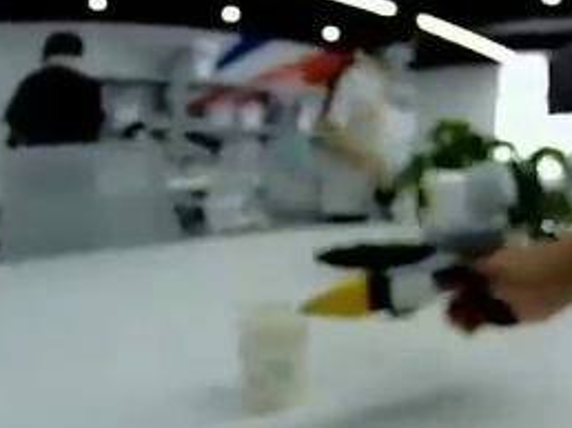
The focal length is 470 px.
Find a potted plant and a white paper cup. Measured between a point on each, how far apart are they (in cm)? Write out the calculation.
Potted plant: pixel (542, 209), depth ≈ 76.6 cm
White paper cup: pixel (271, 329), depth ≈ 40.8 cm
Offset across the image ≈ 48.1 cm
Depth offset = 76.6 - 40.8 = 35.8 cm
Distance = √(offset across the image² + depth offset²) = √(48.1² + 35.8²) = 60.0 cm
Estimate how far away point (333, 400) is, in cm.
45.4
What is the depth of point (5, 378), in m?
0.436
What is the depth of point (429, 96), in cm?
644.2
